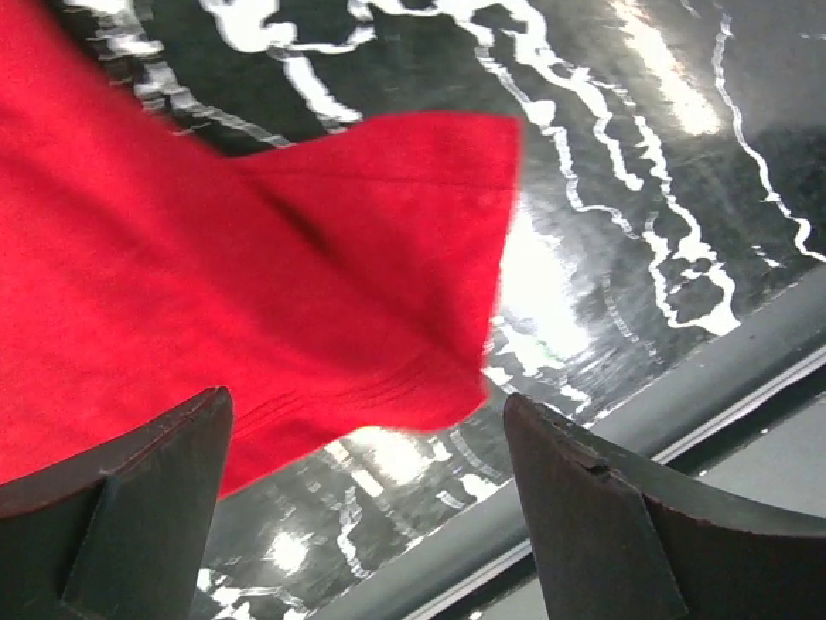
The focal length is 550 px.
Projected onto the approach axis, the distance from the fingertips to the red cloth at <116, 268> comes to 2 in.
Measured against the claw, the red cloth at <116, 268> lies left.
